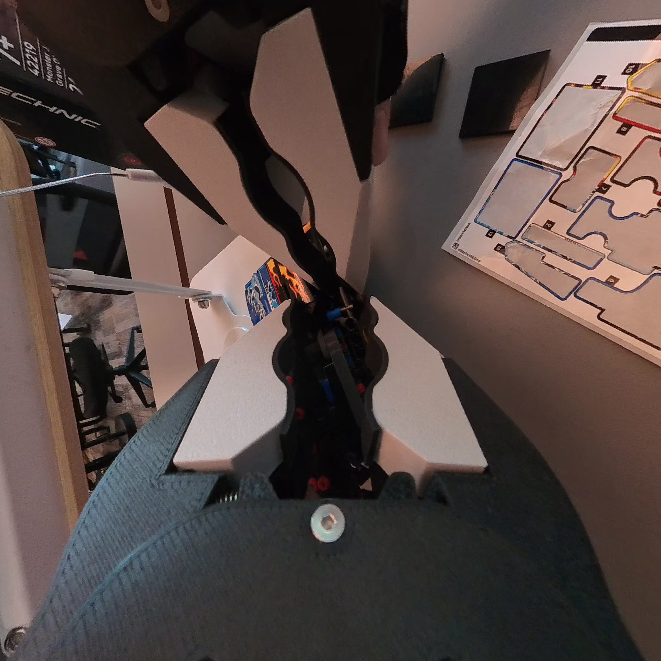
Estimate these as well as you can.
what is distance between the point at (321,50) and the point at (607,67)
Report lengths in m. 0.138
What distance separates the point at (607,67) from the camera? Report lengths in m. 0.119
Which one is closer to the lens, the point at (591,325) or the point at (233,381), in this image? point at (233,381)
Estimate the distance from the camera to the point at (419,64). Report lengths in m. 0.161
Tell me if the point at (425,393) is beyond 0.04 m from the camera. Yes.
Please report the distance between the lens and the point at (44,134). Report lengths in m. 0.203
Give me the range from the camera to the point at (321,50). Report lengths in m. 0.068
